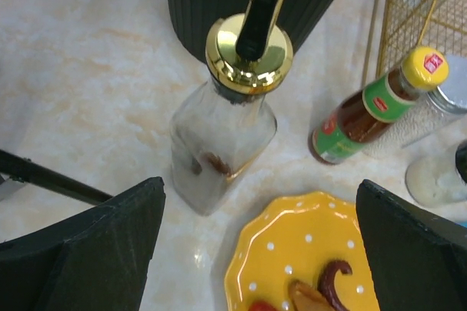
To set a sponge in the same half of the image as the silver-lidded jar at (458, 96), should the robot put it in the left or right half? right
Does moving the silver-lidded jar at (458, 96) a short way to the right in the image take it farther from the gold pourer at (248, 44)? yes
If the sauce bottle at (365, 114) and the gold pourer at (248, 44) exchange spots in this image, where does the sauce bottle at (365, 114) sit relative to the gold pourer at (248, 44), left or right? left
Suppose the right side of the image were blacked out. Would the sauce bottle at (365, 114) be hidden? yes
